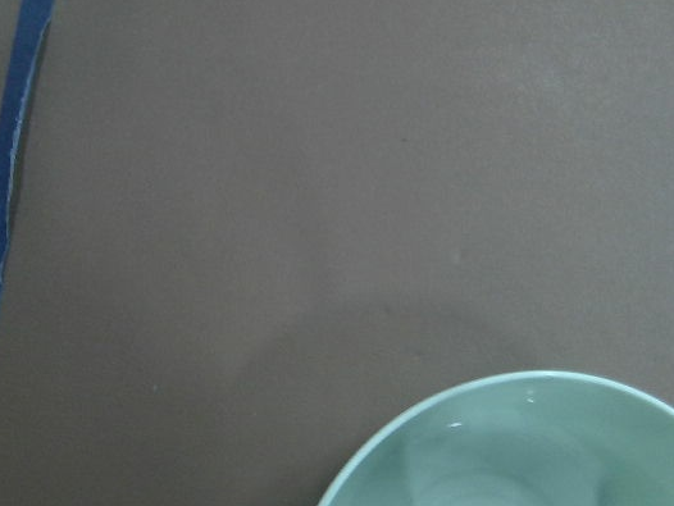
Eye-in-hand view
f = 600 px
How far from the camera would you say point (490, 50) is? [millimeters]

roughly 200 mm

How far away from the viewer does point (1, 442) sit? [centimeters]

roughly 16.3 cm

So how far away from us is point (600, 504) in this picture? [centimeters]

roughly 16.9 cm

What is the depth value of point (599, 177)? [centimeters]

roughly 19.7 cm

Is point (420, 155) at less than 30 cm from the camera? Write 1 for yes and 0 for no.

1

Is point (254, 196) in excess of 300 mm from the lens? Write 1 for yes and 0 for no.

0

